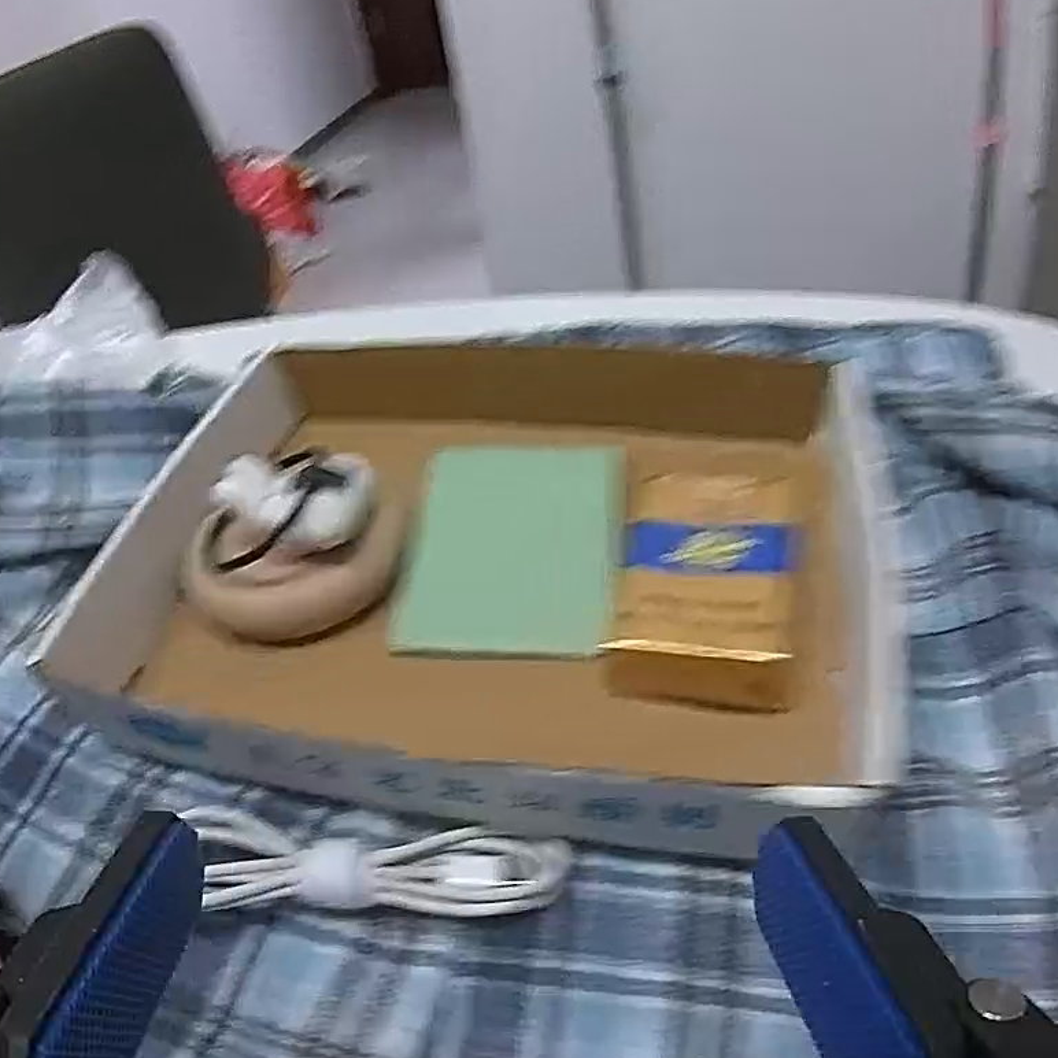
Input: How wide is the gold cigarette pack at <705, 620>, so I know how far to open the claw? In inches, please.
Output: 2.1in
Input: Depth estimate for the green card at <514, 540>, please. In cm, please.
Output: About 29.1cm from the camera.
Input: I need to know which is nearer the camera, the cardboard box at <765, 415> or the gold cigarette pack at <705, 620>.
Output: It looks like the gold cigarette pack is nearer.
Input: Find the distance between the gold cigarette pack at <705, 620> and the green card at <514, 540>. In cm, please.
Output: The distance is about 8.2cm.
